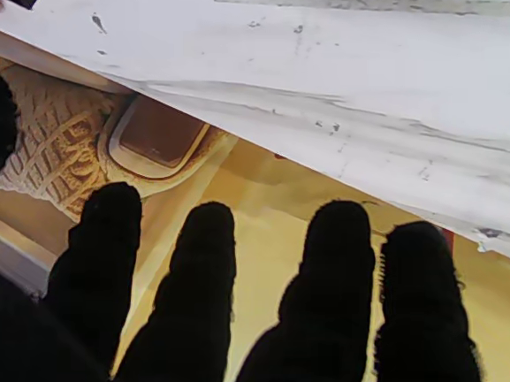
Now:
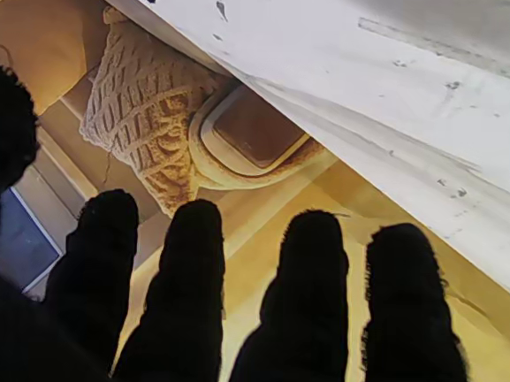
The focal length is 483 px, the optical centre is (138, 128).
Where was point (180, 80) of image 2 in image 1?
[78, 108]
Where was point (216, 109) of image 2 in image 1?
[119, 125]
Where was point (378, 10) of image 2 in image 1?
out of view
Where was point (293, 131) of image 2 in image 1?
[192, 124]
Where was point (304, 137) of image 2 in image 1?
[204, 127]
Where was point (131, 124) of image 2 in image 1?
[40, 160]
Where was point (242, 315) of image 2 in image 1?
hidden
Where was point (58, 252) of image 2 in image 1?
out of view
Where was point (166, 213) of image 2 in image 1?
hidden
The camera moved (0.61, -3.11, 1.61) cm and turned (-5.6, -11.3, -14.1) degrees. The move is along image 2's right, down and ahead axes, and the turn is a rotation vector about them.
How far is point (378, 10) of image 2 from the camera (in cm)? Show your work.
Same point in image 1: out of view, so can't triangulate
Depth by eye ≈ 23.0 cm
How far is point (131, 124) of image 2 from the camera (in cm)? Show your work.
Same point in image 1: (40, 160)
Lens distortion: small
Without the rotation = (40, 160) rotated by (5.6, 11.3, 14.1) degrees = (137, 100)
Parallax in y = 100 - 124 = -24 px
Pixels from centre = 100 - 128 = -28 px
Depth = (focal length · move down - pixels from centre · move ahead) / parallax = (483 · (-3.11) - (-28) · 1.61) / (-24) = (-1502.13 - (-45.08)) / (-24) = -1457.05 / (-24) = 60.7 cm
